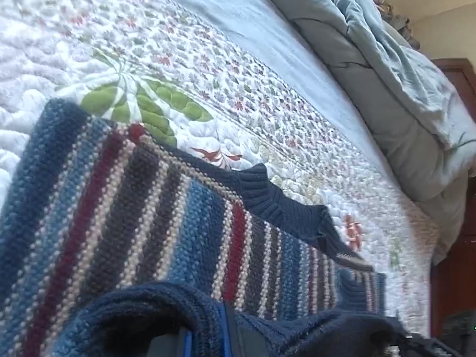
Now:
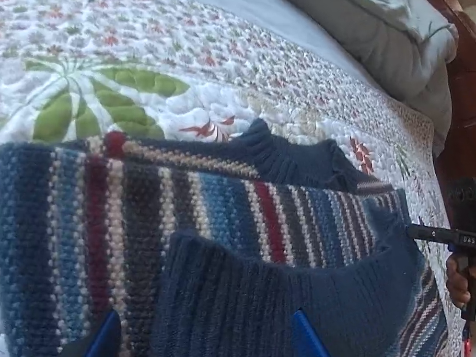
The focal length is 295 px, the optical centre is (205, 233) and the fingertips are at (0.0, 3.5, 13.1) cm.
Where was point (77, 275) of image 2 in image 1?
[70, 204]
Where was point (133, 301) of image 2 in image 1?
[104, 242]
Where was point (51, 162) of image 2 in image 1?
[85, 122]
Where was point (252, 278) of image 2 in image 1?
[204, 270]
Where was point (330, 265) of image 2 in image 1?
[282, 301]
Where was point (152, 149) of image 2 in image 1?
[161, 149]
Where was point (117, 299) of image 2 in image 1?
[92, 234]
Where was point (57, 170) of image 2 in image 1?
[87, 129]
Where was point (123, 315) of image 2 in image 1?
[92, 248]
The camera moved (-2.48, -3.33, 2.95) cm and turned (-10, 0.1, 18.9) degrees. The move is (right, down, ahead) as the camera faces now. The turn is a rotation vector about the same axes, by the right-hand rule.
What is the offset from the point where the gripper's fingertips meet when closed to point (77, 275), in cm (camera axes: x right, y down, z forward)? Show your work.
Match in image 1: (70, 204)
Lens distortion: noticeable, but triangulation still works here
Without the rotation = (70, 204) rotated by (10, -0.1, -18.9) degrees = (56, 199)
Shift in y = 199 - 275 = -76 px
Pixels from centre = 199 - 233 = -34 px
Depth = (focal length * move down - pixels from centre * move ahead) / shift = (295 * (-3.33) - (-34) * 2.95) / (-76) = (-982.35 - (-100.3)) / (-76) = -882.05 / (-76) = 11.6 cm
Right of the camera ≈ -5.4 cm
Down from the camera ≈ 1.8 cm
Offset = (right, down, depth) - fingertips = (-5.4, 1.8, 11.6) - (0.0, 3.5, 13.1) = (-5.4, -1.7, -1.5) cm
If I closed now, would that point be between the fingertips? no
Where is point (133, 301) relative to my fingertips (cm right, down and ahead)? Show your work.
Match in image 1: (104, 242)
Lens distortion: small
Without the rotation = (104, 242) rotated by (10, -0.1, -18.9) degrees = (103, 224)
Shift in y = 224 - 301 = -77 px
Pixels from centre = 224 - 233 = -9 px
Depth = (focal length * move down - pixels from centre * move ahead) / shift = (295 * (-3.33) - (-9) * 2.95) / (-77) = (-982.35 - (-26.55)) / (-77) = -955.8 / (-77) = 12.4 cm
Right of the camera ≈ -3.1 cm
Down from the camera ≈ 3.0 cm
Offset = (right, down, depth) - fingertips = (-3.1, 3.0, 12.4) - (0.0, 3.5, 13.1) = (-3.1, -0.5, -0.7) cm
If I closed now, would that point be between the fingertips? maybe
